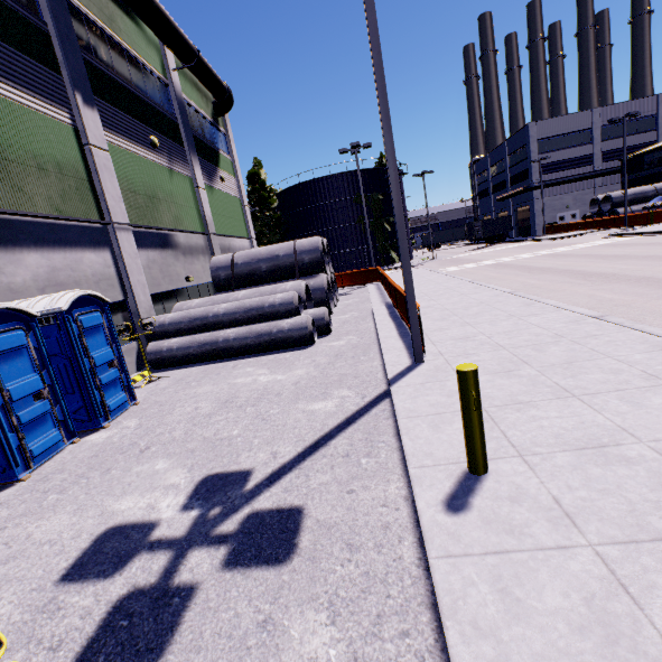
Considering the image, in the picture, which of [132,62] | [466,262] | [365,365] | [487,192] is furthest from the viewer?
[487,192]

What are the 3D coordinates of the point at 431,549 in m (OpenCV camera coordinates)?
(0.85, 1.85, 3.06)

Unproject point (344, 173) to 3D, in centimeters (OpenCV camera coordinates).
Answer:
(158, -1921, 4349)

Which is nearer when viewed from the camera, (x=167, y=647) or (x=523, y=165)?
(x=167, y=647)

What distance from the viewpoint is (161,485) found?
199 inches

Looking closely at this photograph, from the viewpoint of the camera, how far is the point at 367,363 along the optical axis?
877cm

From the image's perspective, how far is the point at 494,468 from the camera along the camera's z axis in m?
3.92

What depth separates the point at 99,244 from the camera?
450 inches

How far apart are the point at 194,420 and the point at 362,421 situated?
11.7 ft

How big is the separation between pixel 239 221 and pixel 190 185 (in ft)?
22.8

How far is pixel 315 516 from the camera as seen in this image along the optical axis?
12.8 feet

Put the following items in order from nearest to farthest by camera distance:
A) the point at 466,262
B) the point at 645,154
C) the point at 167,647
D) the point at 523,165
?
the point at 167,647 < the point at 466,262 < the point at 645,154 < the point at 523,165

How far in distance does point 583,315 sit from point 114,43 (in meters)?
19.4

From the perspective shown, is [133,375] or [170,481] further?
[133,375]

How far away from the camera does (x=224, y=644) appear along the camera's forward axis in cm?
273

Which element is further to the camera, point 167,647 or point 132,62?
point 132,62

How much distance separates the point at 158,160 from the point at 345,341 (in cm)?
1228

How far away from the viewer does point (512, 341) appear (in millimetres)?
7977

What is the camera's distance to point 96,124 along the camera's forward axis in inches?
469

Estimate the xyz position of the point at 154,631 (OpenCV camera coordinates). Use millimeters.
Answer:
(-1454, 2459, 2932)

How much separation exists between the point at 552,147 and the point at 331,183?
1247 inches

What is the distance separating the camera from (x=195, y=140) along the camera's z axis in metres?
20.3

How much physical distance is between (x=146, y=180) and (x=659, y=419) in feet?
56.2
